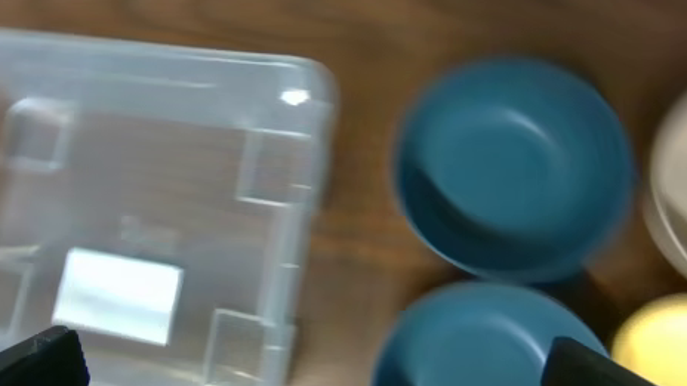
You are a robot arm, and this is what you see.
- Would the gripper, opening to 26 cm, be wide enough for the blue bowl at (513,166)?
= yes
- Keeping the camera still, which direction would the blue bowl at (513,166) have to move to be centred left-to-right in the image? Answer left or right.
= left
